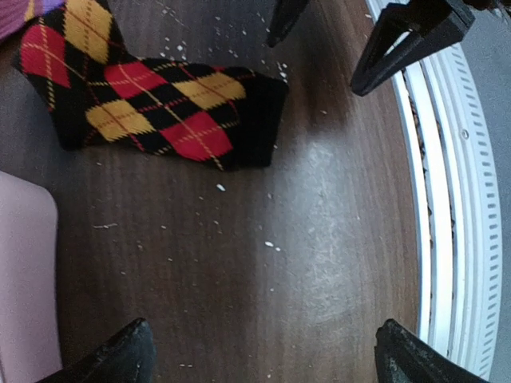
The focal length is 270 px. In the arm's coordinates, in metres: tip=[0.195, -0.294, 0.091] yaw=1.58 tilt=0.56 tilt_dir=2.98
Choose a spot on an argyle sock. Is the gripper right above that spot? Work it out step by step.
Argyle sock: pixel (208, 115)
Going straight down, the gripper lands at: (252, 292)
Error right in the picture ≈ -0.032 m
Error up in the picture ≈ 0.119 m
Picture right, in the arm's axes = (cos(yaw), sin(yaw)) = (cos(1.58), sin(1.58)) = (-0.009, 1.000)
Picture up, in the arm's axes = (-sin(yaw), cos(yaw)) = (-1.000, -0.009)
Move = error right × picture right + error up × picture up = -0.032 × (-0.009, 1.000) + 0.119 × (-1.000, -0.009) = (-0.119, -0.033) m
Goal = tip + move = (0.195, -0.294) + (-0.119, -0.033) = (0.076, -0.327) m
Distance to move = √((-0.119)² + (-0.033)²) = 0.123 m
Lined up (within 0.02 m)? 0.123 ≥ 0.02, so no
